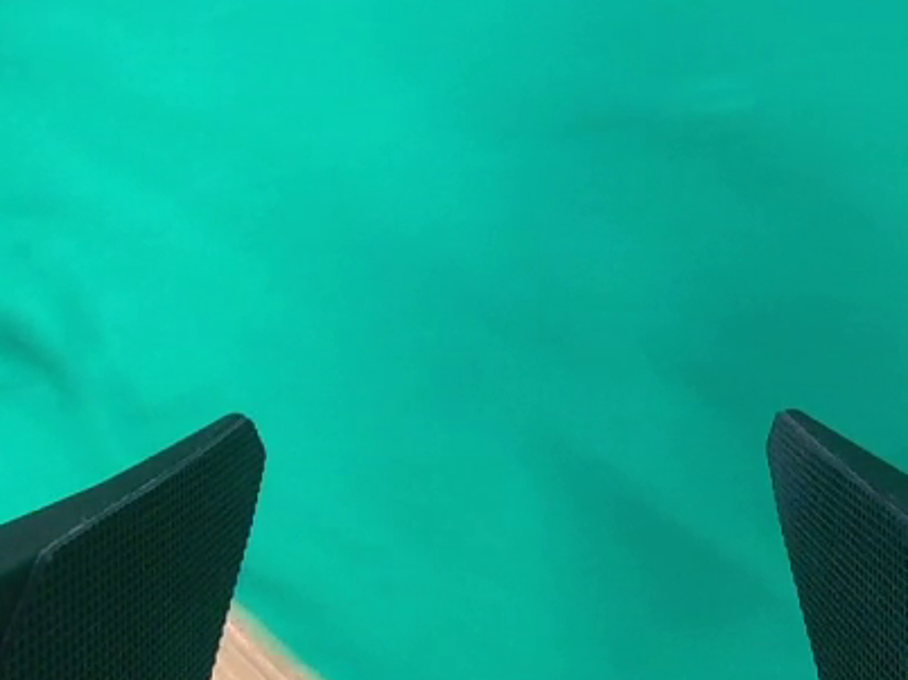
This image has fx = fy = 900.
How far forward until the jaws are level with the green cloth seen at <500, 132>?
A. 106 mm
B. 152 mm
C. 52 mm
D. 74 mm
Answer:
A
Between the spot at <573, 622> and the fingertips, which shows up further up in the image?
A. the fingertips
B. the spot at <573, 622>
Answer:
A
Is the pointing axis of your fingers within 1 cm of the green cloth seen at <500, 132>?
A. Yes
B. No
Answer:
B
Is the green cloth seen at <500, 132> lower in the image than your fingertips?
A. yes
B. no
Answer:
B
